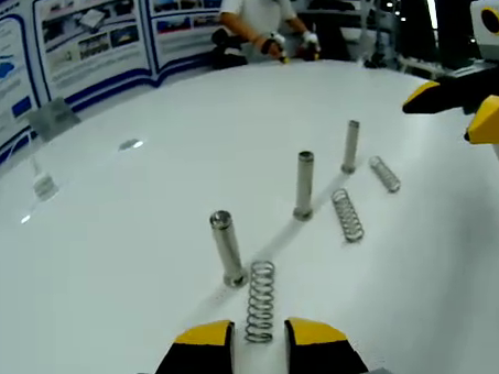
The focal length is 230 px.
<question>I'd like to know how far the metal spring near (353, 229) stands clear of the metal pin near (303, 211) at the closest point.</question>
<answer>~2.2 centimetres</answer>
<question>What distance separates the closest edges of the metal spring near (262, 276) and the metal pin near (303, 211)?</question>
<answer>~4.9 centimetres</answer>
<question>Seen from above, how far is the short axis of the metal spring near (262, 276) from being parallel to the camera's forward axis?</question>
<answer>~86°</answer>
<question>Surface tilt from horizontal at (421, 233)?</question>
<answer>~0°</answer>
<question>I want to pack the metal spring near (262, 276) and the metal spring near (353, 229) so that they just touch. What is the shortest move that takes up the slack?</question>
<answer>~6.2 centimetres</answer>
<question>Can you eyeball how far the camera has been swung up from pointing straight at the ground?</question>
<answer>~55°</answer>
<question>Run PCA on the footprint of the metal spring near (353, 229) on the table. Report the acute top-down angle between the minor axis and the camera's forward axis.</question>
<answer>~88°</answer>
